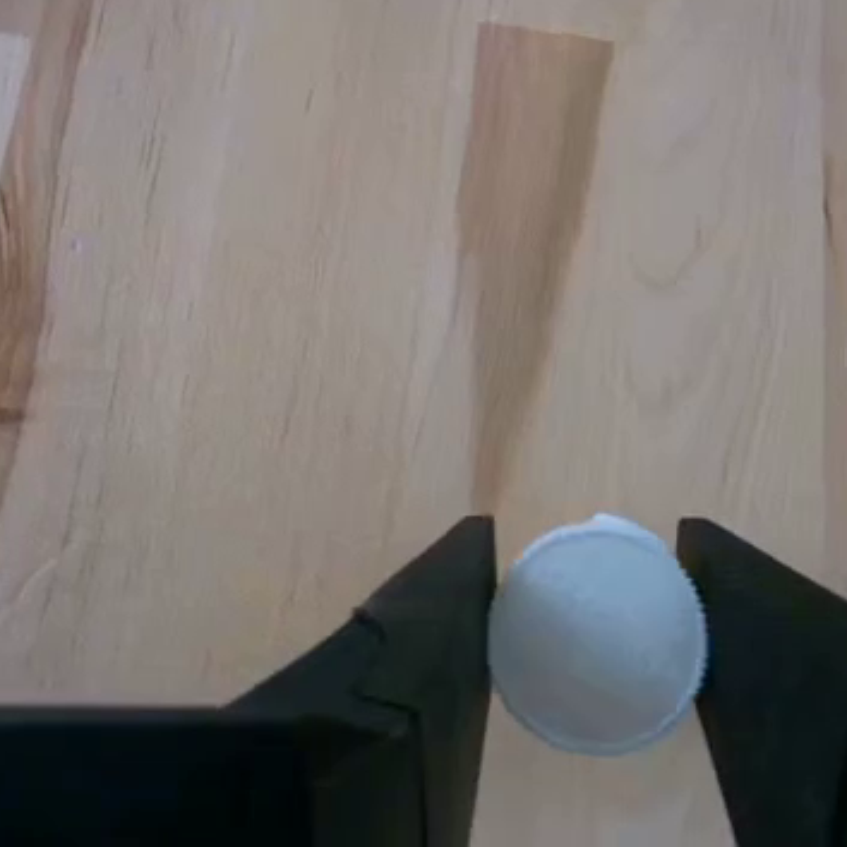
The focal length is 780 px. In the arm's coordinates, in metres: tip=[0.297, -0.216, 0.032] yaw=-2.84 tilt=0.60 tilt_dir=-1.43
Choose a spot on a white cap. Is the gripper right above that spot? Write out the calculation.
White cap: pixel (596, 637)
Where the gripper would land: (600, 557)
Gap right in the picture ≈ -0.004 m
Gap up in the picture ≈ -0.010 m
Picture right, in the arm's axes = (cos(yaw), sin(yaw)) = (cos(-2.84), sin(-2.84)) = (-0.955, -0.297)
Picture up, in the arm's axes = (-sin(yaw), cos(yaw)) = (0.297, -0.955)
Move = gap right × picture right + gap up × picture up = -0.004 × (-0.955, -0.297) + (-0.010) × (0.297, -0.955) = (0.001, 0.011) m
Goal = tip + move = (0.297, -0.216) + (0.001, 0.011) = (0.298, -0.205) m
Distance to move = √(0.001² + 0.011²) = 0.011 m
Lined up (within 0.02 m)? 0.011 < 0.02, so yes
